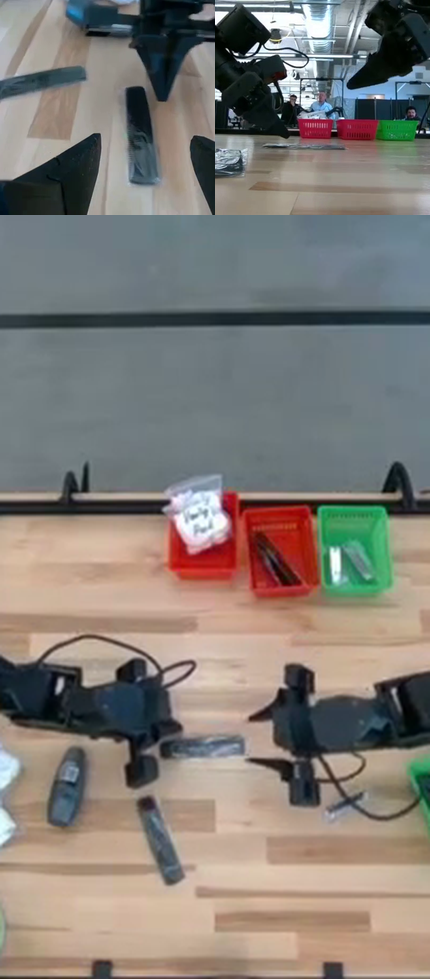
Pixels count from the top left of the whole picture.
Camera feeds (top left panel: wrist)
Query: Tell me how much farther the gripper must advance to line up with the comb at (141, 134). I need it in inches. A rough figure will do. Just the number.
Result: 4
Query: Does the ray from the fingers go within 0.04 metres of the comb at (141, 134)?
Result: Nope
